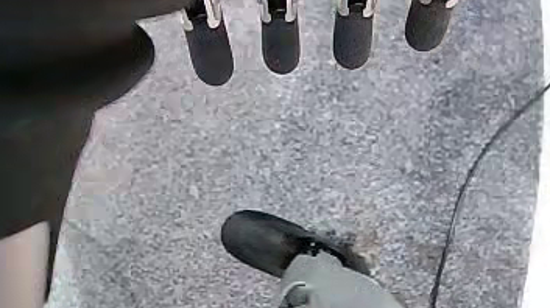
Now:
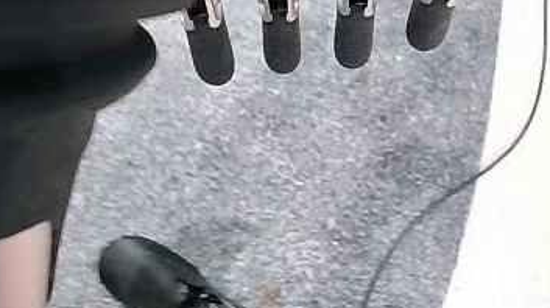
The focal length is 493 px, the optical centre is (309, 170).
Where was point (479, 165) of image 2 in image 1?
[542, 81]
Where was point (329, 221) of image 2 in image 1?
[406, 165]
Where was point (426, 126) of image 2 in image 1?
[480, 58]
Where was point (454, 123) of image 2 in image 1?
[507, 48]
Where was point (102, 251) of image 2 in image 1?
[221, 227]
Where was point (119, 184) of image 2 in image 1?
[221, 171]
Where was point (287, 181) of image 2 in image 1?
[360, 137]
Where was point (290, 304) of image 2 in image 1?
[388, 242]
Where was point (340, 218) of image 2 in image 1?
[416, 160]
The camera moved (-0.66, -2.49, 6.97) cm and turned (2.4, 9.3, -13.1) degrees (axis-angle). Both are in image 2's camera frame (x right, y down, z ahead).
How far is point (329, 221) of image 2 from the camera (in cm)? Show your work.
In image 1: (406, 165)
Lens distortion: small
Corrected for the turn = (406, 165) rotated by (-2.4, -9.3, 13.1) degrees = (322, 198)
Disparity in y = 198 - 221 = -23 px
Pixels from centre = 198 - 170 = 28 px
Depth = (focal length · move down - pixels from centre · move ahead) / disparity = (493 · (-2.49) - 28 · 6.97) / (-23) = (-1227.57 - 195.16) / (-23) = -1422.73 / (-23) = 61.9 cm
